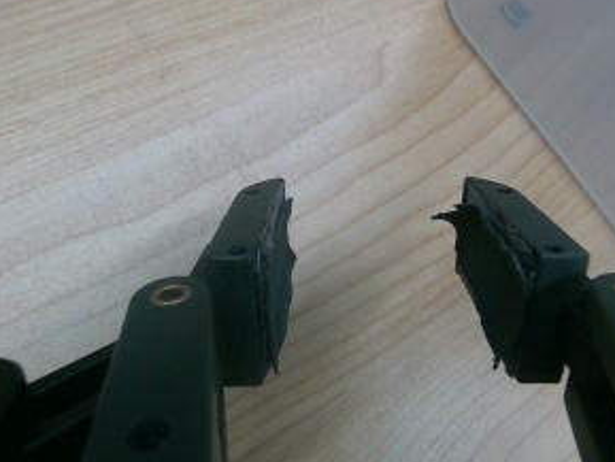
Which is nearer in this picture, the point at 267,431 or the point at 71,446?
the point at 71,446

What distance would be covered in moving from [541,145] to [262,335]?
0.398 ft

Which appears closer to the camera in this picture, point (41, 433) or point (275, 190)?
point (41, 433)

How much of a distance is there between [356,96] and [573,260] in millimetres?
94

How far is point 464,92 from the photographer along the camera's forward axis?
154mm

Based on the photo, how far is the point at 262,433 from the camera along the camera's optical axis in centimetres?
11.3

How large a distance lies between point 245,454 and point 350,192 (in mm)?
74

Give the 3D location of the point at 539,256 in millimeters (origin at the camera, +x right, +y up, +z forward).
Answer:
(38, -4, 74)

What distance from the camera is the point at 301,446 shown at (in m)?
0.113

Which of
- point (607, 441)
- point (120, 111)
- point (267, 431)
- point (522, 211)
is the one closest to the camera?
point (607, 441)

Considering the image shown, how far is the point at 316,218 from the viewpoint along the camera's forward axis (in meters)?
0.133

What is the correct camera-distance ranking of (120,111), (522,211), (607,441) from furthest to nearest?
1. (120,111)
2. (522,211)
3. (607,441)

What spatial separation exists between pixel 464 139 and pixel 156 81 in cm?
9.8

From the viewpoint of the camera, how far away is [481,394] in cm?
12.3

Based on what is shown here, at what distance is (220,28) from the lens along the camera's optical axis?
14.9 cm

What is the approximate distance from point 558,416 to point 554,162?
80 millimetres

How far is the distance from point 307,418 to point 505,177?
0.313ft

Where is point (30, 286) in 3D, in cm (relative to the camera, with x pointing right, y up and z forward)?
(-6.7, -1.3, 11.8)

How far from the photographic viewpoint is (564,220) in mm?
143

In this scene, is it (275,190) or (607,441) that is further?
(275,190)

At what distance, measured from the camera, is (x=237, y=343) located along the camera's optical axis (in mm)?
82

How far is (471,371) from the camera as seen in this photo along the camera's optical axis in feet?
0.407

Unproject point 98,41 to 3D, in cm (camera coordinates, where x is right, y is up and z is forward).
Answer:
(-6.2, 5.7, 14.2)
